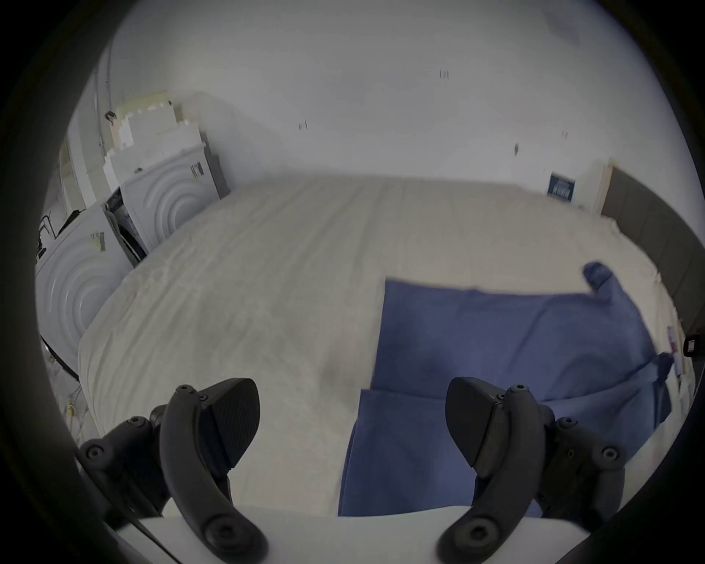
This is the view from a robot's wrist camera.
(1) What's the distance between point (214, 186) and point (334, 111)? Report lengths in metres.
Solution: about 0.797 metres
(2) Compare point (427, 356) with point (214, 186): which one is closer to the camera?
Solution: point (427, 356)
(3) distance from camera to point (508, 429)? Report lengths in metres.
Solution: about 0.045 metres
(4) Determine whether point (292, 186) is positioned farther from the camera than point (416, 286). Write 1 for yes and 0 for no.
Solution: 1
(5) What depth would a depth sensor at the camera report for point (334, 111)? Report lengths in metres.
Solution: about 0.711 metres
